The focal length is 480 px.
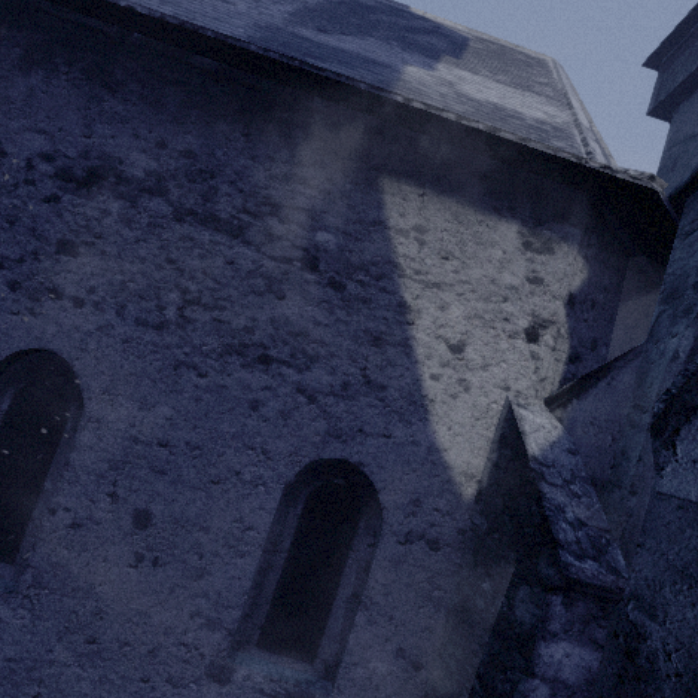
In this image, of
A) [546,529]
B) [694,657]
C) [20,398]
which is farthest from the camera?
[20,398]

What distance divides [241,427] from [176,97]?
3230mm

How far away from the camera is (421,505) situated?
429 centimetres

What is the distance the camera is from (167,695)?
404 centimetres

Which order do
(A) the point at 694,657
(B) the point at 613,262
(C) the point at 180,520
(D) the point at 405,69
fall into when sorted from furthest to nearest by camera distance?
1. (D) the point at 405,69
2. (B) the point at 613,262
3. (C) the point at 180,520
4. (A) the point at 694,657

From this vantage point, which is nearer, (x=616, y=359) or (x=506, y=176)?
(x=616, y=359)

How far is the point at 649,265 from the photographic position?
554cm

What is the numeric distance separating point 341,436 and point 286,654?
2085 millimetres

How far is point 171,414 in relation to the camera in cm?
438

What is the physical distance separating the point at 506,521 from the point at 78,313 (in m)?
4.23

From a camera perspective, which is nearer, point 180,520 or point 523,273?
point 180,520

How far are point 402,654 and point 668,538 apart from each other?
11.3 feet

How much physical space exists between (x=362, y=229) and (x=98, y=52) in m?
3.05

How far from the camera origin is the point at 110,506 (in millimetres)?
4258

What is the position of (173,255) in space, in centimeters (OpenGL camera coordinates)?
(-163, 86, -457)

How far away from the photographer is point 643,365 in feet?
13.4

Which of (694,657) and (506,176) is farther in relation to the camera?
(506,176)

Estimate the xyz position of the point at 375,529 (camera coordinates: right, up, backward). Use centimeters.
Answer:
(26, -173, -446)

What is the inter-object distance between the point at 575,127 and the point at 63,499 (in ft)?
22.1

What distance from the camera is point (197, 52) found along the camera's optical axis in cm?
478

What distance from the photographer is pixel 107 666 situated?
407 cm

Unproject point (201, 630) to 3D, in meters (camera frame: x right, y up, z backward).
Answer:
(-1.30, -2.49, -4.12)

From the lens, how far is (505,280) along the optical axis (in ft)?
15.0
